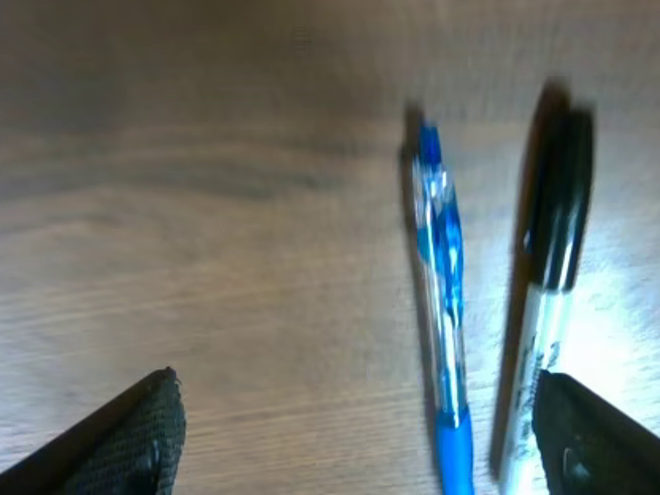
[INFO] fingertip centering move for the blue plastic pen at column 438, row 224: Right 2.2 cm and up 0.6 cm.
[INFO] forward fingertip travel left to the blue plastic pen at column 438, row 224: 6.0 cm.
